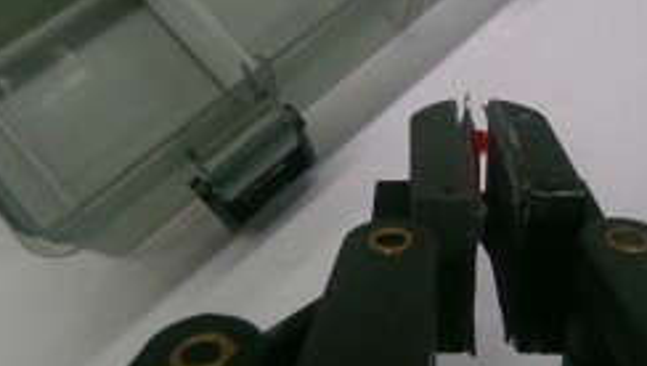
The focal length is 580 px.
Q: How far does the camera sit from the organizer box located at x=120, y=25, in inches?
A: It's 6.3 in away.
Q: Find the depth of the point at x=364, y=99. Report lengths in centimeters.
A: Depth: 15.6 cm.
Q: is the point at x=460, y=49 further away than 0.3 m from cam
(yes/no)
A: no
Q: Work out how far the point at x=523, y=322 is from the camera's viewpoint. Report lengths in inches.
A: It's about 3.1 in away.
